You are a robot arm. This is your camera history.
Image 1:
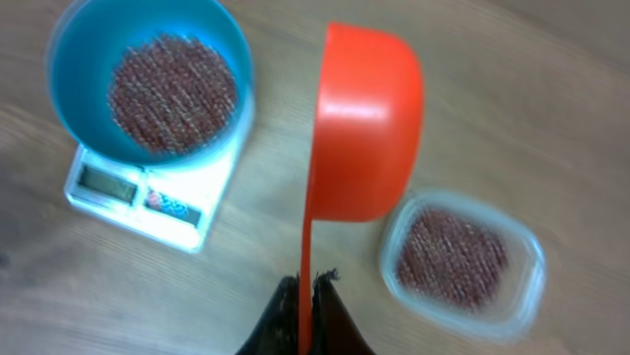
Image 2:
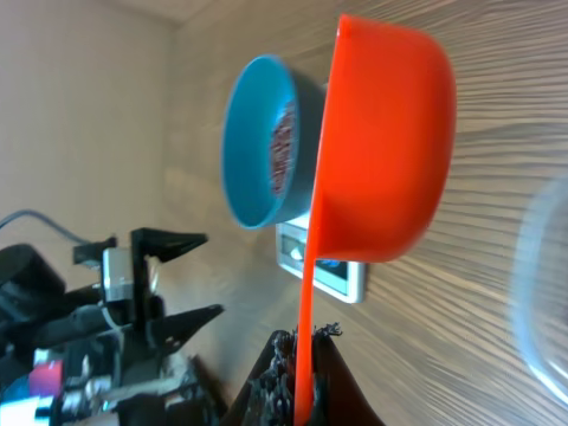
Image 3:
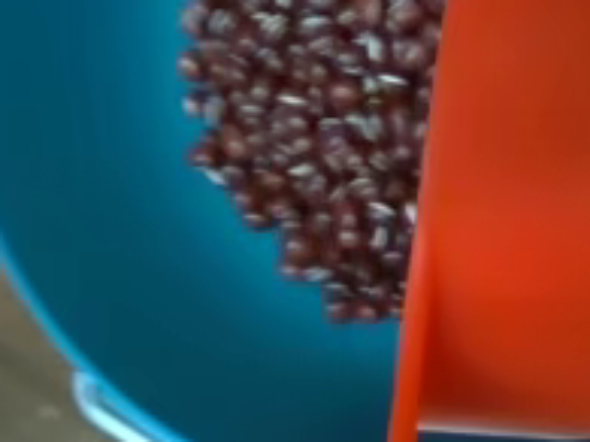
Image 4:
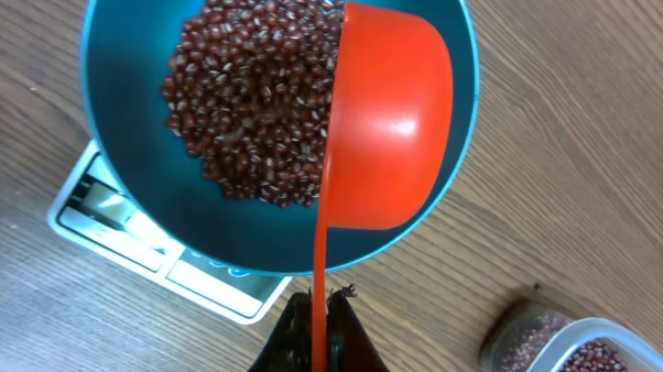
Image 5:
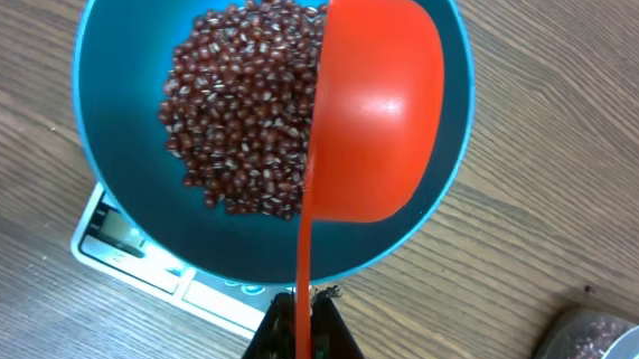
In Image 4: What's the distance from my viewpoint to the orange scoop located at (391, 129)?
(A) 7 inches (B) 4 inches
B
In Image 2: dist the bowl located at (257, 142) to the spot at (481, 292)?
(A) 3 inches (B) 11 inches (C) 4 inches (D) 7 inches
B
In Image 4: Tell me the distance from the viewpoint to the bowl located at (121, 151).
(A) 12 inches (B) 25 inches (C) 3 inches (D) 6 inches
D
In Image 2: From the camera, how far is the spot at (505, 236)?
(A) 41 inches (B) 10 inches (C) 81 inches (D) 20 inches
B
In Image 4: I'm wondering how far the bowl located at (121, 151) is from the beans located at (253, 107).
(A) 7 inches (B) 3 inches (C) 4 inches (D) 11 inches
B
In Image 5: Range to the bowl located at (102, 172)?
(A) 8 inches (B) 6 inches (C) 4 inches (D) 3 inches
B
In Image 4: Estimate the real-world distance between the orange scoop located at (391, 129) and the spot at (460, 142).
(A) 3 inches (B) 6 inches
A
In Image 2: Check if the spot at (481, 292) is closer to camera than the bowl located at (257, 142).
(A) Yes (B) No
A
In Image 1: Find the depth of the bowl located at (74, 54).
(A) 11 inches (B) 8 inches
A
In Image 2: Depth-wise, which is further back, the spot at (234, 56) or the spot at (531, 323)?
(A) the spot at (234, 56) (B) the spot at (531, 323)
A
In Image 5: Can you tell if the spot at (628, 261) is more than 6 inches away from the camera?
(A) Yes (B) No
A
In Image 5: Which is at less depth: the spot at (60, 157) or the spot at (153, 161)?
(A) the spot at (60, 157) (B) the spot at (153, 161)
B
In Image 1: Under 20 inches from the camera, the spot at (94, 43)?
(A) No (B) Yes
B
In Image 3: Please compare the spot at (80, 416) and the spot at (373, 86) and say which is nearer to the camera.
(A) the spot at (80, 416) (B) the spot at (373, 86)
B
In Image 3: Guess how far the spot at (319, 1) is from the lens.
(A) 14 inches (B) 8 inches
B
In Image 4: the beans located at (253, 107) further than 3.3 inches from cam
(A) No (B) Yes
B
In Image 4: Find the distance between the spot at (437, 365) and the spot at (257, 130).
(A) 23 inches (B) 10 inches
B
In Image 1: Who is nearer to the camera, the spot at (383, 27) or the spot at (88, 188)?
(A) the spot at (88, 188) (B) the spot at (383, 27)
A
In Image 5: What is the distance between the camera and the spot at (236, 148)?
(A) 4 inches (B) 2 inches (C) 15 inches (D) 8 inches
D
